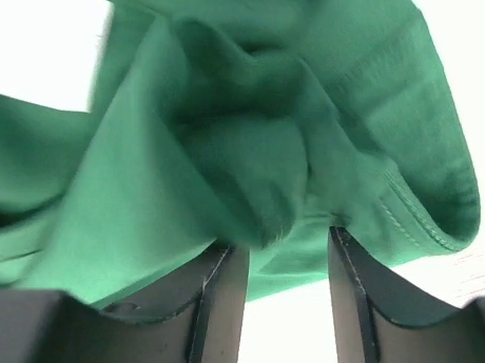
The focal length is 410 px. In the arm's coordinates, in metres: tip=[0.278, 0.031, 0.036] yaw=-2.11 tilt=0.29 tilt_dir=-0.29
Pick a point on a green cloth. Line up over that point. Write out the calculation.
Green cloth: at (273, 107)
Going straight down, the gripper lands at: (286, 235)
Offset right in the picture ≈ -0.006 m
Offset up in the picture ≈ 0.044 m
Picture right, in the arm's axes = (cos(yaw), sin(yaw)) = (cos(-2.11), sin(-2.11)) = (-0.513, -0.858)
Picture up, in the arm's axes = (-sin(yaw), cos(yaw)) = (0.858, -0.513)
Move = offset right × picture right + offset up × picture up = -0.006 × (-0.513, -0.858) + 0.044 × (0.858, -0.513) = (0.041, -0.017) m
Target = tip + move = (0.278, 0.031) + (0.041, -0.017) = (0.319, 0.014) m
Distance to move = √(0.041² + (-0.017)²) = 0.044 m
Already lined up (within 0.02 m)? 0.044 ≥ 0.02, so no
